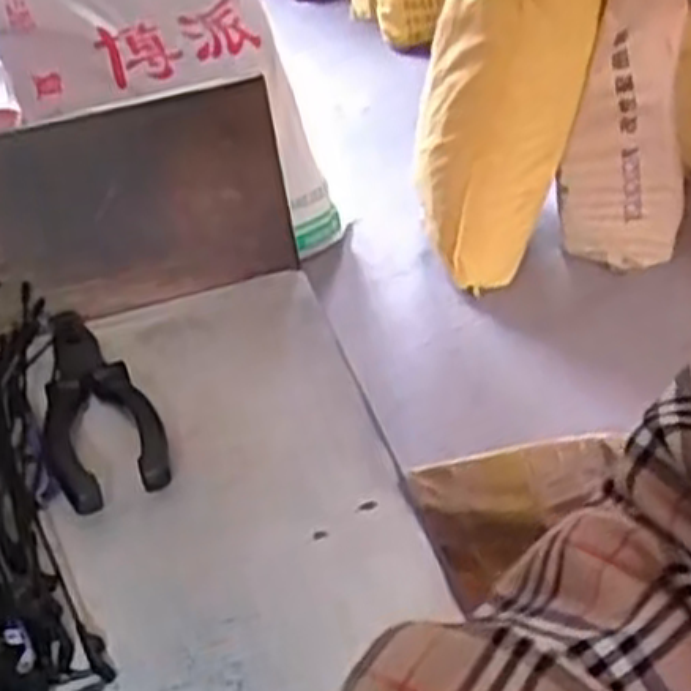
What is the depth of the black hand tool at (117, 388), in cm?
54.0
